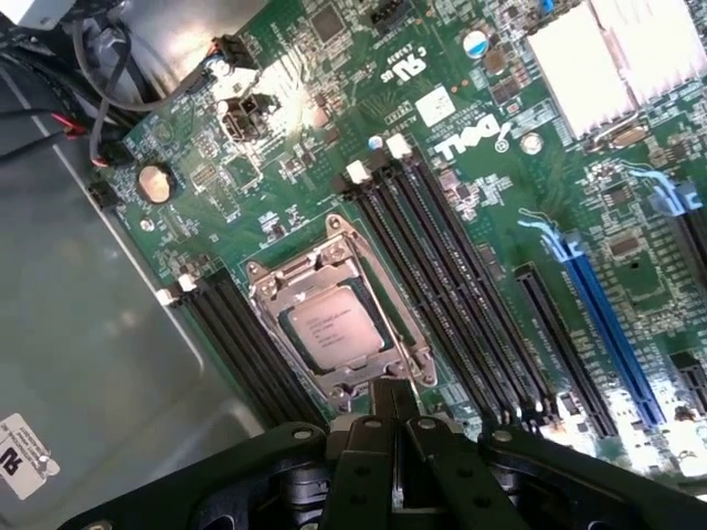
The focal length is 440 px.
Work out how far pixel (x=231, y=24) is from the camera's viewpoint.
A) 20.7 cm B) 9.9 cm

A

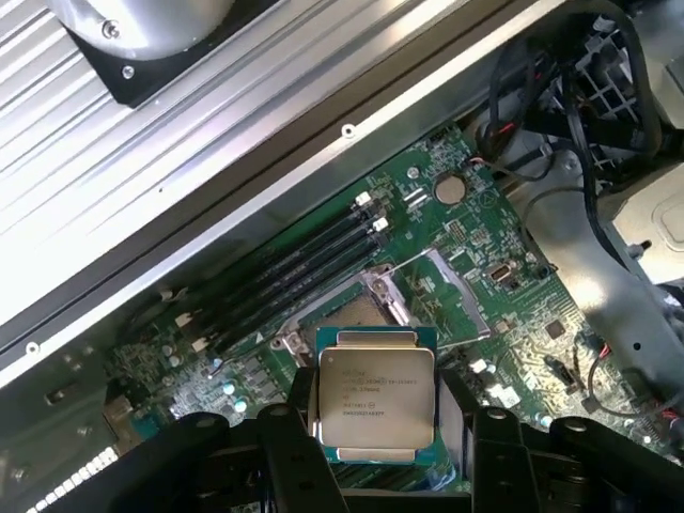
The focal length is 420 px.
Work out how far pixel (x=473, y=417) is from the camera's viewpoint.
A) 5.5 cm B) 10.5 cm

B

